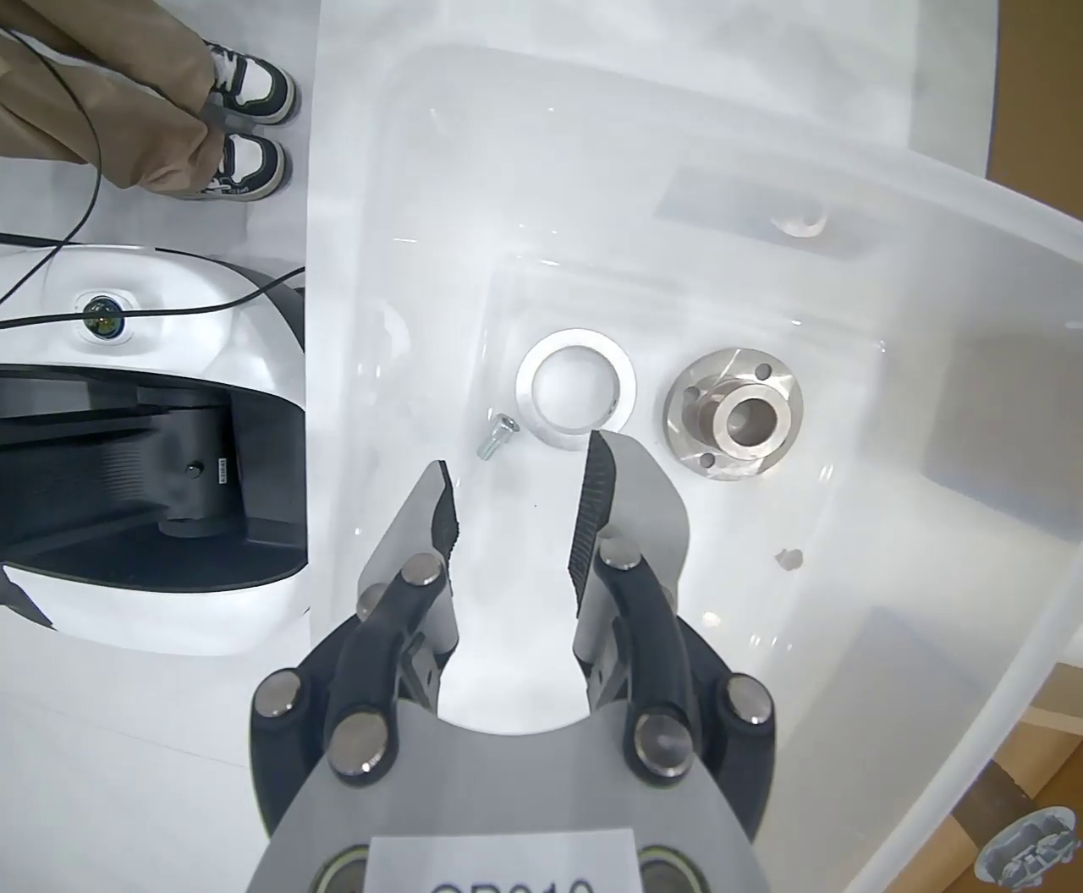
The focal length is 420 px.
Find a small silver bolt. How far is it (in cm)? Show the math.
Position in the image: (505, 426)
Edges: (477, 452), (512, 418)
Span in the image = sqrt((512 - 477)**2 + (452 - 418)**2) = 49 px
Real span ~ 2.5 cm
Depth = focal length * real span / span in the image = 420 * 2.5 / 49 = 21.4 cm
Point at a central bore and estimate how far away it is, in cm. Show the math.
Position in the image: (754, 419)
Edges: (733, 440), (769, 404)
Span in the image = sqrt((769 - 733)**2 + (440 - 404)**2) = 51 px
Real span ~ 2.0 cm
Depth = focal length * real span / span in the image = 420 * 2.0 / 51 = 16.5 cm
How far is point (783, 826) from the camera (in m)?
0.173
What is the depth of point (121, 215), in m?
0.705
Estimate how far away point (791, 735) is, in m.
0.186
